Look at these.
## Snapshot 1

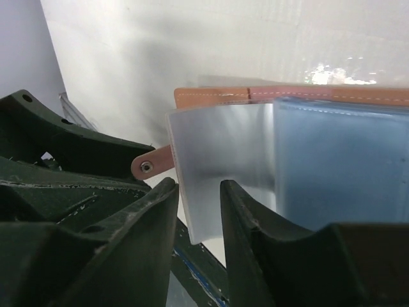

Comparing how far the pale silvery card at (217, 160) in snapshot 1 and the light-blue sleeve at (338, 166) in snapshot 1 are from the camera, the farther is the pale silvery card.
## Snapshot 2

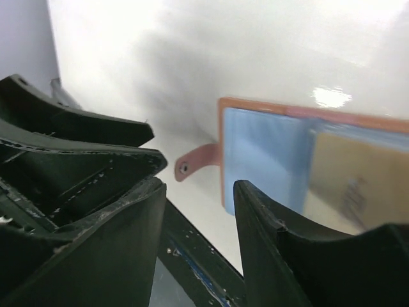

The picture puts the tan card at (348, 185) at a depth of 141 mm.
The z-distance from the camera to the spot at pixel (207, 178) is 247 mm.
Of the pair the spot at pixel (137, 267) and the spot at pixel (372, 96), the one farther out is the spot at pixel (372, 96).
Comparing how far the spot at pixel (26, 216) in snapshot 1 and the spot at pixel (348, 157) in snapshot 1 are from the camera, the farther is the spot at pixel (26, 216) in snapshot 1.
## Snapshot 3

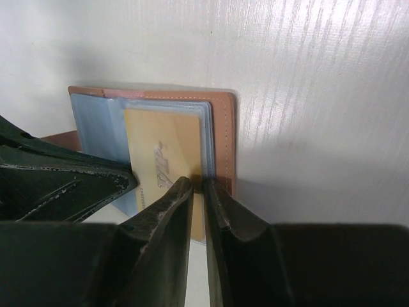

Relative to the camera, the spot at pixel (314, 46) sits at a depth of 102 mm.
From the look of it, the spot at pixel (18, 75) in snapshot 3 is 287 mm from the camera.
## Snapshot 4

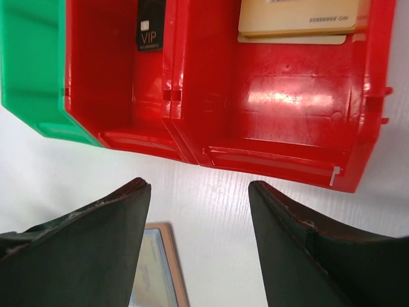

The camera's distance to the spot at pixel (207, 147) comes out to 202 mm.
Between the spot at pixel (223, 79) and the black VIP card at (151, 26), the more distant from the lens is the black VIP card at (151, 26).
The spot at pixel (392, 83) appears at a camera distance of 176 mm.
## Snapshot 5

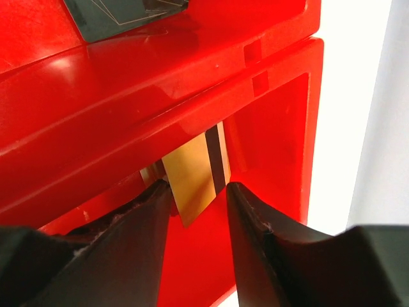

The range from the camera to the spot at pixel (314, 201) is 357 mm.
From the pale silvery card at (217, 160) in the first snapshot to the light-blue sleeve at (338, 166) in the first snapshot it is 65 mm.
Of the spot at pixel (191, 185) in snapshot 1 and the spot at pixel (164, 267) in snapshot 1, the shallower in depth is the spot at pixel (164, 267) in snapshot 1.
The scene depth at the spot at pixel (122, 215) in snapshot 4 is 100 mm.
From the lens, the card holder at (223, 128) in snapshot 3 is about 133 mm away.
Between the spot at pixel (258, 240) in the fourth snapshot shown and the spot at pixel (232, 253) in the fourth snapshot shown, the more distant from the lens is the spot at pixel (232, 253) in the fourth snapshot shown.
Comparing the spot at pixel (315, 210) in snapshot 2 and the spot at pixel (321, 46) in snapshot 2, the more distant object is the spot at pixel (315, 210) in snapshot 2.
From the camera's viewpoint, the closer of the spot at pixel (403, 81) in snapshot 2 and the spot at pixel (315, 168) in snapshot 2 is the spot at pixel (403, 81) in snapshot 2.
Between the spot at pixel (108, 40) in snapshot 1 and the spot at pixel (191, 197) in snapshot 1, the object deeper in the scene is the spot at pixel (108, 40) in snapshot 1.
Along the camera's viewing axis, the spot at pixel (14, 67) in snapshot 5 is 104 mm out.
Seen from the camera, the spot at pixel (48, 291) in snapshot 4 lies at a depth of 58 mm.
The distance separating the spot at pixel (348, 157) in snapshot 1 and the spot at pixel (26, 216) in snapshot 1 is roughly 173 mm.
